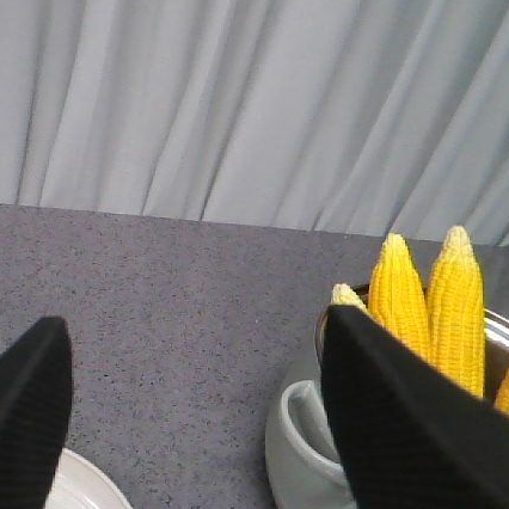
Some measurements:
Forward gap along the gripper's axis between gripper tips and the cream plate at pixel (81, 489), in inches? 8 inches
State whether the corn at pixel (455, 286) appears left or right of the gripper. Right
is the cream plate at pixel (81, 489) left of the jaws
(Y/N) Y
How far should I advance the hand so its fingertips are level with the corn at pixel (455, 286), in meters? 0.32 meters
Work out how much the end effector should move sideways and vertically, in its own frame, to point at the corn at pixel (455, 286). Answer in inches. 9 inches to the right, then 7 inches down
